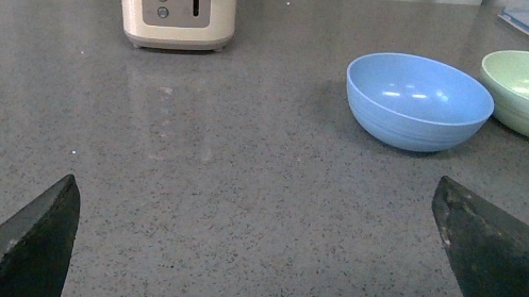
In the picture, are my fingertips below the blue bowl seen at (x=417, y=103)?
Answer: yes
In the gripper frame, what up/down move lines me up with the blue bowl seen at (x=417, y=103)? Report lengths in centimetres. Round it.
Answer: down: 16cm
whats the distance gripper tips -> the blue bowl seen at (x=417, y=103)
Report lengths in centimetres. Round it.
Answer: approx 41cm
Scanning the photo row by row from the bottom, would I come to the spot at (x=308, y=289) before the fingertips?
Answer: yes
